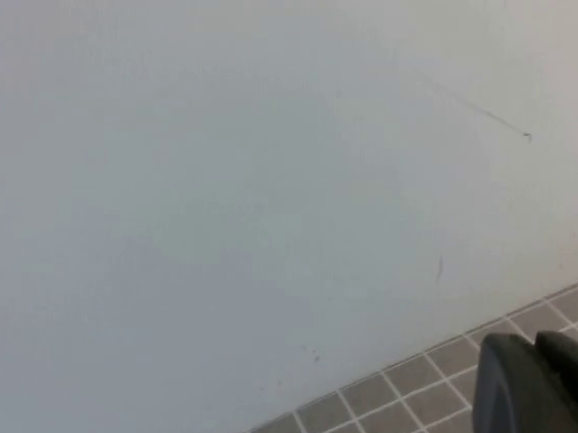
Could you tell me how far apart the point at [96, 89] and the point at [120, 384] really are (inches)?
10.6 inches

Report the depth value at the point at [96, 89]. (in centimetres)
43.3 centimetres

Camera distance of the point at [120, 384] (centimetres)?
55.4 centimetres

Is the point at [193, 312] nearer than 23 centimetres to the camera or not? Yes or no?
no

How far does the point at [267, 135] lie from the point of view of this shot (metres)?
0.496 metres

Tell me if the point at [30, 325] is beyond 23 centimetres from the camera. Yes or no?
yes

